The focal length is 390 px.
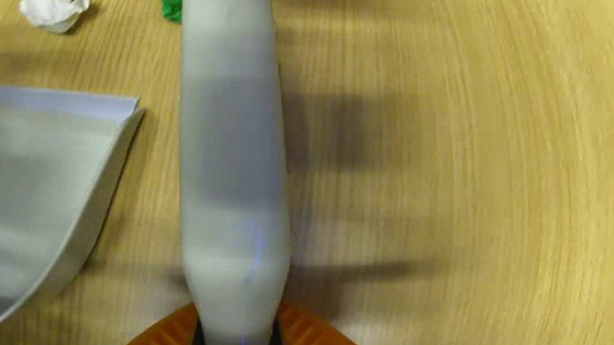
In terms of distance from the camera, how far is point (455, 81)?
183 mm

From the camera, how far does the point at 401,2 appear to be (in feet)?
0.619

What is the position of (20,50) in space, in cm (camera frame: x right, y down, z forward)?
(-16.3, -7.8, 16.5)

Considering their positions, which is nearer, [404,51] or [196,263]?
[196,263]

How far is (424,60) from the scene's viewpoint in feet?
0.601

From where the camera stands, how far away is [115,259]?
0.151m

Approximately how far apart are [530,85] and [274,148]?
163 mm

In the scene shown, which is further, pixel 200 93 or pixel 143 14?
pixel 143 14

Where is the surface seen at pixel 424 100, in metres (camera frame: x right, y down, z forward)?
(0.059, -0.038, 0.179)

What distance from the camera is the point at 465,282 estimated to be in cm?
16.3

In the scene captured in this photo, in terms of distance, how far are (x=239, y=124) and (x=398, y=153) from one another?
0.088 m

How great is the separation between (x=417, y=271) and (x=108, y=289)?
13.8 cm

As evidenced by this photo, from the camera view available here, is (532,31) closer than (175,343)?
No

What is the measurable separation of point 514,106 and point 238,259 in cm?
16.6

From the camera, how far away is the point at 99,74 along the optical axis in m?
0.166

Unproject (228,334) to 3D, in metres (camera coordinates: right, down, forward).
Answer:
(-0.021, 0.057, 0.107)

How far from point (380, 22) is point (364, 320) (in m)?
0.164

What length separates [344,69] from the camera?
17.7 cm

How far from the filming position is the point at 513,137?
17.9cm

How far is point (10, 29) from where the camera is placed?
0.546 ft

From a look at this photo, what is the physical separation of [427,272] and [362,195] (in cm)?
5.1
